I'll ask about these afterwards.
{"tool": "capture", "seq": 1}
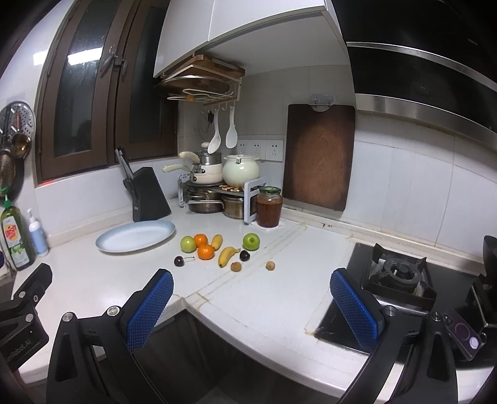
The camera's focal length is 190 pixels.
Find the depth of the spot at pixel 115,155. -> It's roughly 0.675 m from the lens.
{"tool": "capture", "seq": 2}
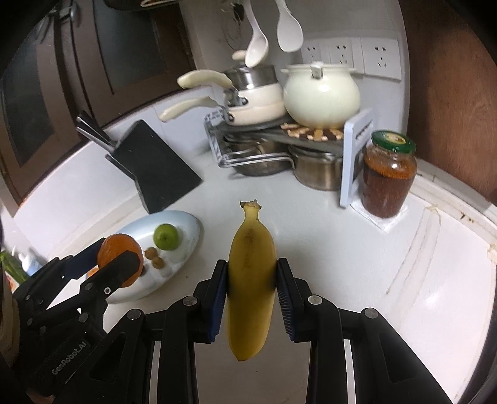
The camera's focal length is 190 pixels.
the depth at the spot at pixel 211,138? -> About 0.500 m from the camera.
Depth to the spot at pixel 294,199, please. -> It's roughly 0.390 m from the lens.
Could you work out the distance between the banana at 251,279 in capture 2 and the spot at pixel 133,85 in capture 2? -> My estimate is 0.608 m.
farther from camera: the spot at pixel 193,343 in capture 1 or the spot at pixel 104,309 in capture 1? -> The spot at pixel 193,343 in capture 1, it's more distant.
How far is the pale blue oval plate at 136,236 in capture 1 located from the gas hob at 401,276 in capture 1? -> It's about 0.839 m.
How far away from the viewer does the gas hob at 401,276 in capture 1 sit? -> Somewhere near 0.351 m.
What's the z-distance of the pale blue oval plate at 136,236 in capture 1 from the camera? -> The camera is 0.606 m from the pale blue oval plate at 136,236 in capture 1.
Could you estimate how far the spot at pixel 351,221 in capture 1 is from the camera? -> Roughly 0.663 m from the viewpoint.
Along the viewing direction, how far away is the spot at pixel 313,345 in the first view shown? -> It's roughly 0.262 m from the lens.
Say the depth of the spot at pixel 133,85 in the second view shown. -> I'd say 0.388 m.
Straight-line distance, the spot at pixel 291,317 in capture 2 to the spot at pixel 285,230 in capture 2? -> Straight line: 0.266 m.
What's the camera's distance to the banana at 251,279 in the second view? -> 0.102 m from the camera.
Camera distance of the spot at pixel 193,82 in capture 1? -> Roughly 0.544 m.
